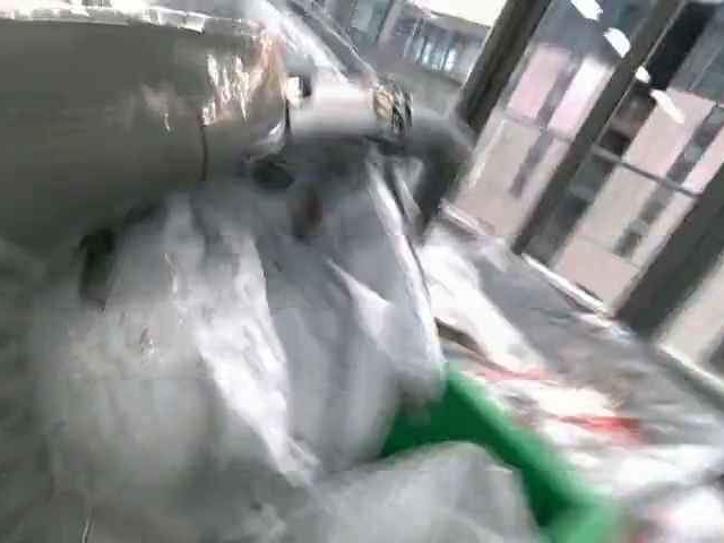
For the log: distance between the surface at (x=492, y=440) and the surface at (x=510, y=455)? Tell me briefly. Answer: They're about 1.2 cm apart.
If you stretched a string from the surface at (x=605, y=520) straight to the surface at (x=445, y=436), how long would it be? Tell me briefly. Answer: That's roughly 8.9 cm.
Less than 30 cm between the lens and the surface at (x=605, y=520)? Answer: yes
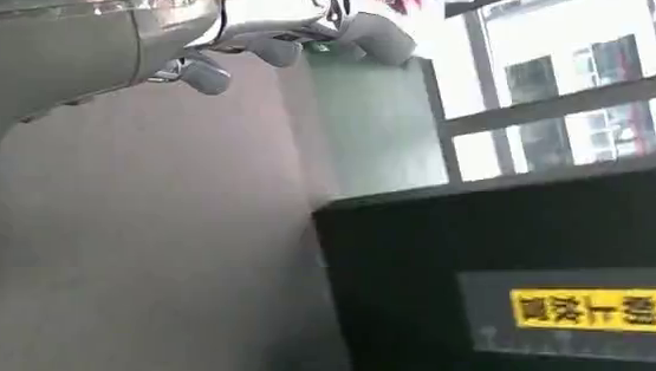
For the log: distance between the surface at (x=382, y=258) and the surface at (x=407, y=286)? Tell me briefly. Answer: They're about 2.3 cm apart.
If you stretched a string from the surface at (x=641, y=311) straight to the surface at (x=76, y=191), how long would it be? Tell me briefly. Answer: That's roughly 26.6 cm.
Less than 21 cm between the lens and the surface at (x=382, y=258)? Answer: no
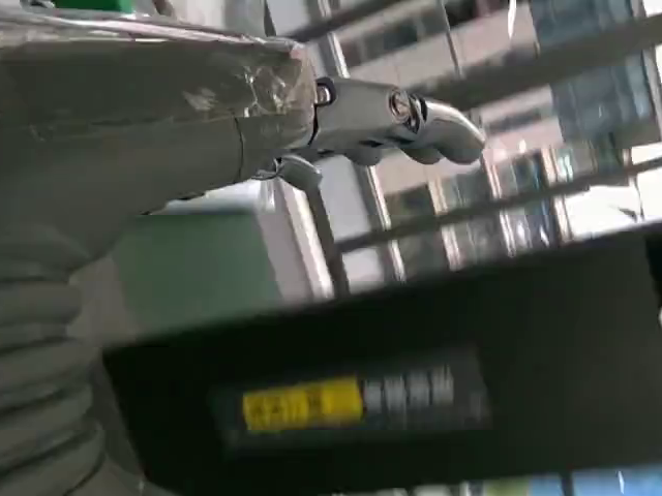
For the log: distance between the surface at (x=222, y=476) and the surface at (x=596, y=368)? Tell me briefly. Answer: They're about 27.9 cm apart.
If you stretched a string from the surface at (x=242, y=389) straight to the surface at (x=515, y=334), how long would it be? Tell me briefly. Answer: That's roughly 19.5 cm.
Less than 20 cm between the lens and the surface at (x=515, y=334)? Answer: no
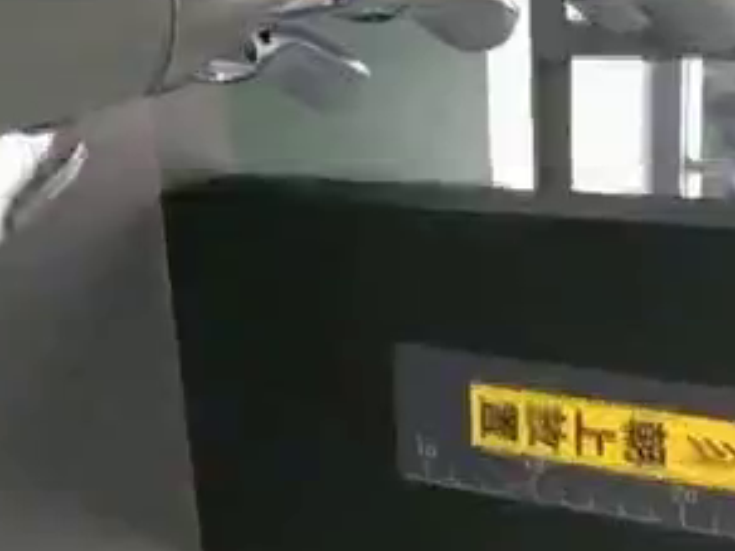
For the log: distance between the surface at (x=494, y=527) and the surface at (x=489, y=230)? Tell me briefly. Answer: They're about 9.8 cm apart.
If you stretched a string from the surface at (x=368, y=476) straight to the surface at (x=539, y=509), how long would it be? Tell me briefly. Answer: That's roughly 6.3 cm.
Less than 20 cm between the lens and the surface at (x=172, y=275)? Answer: no
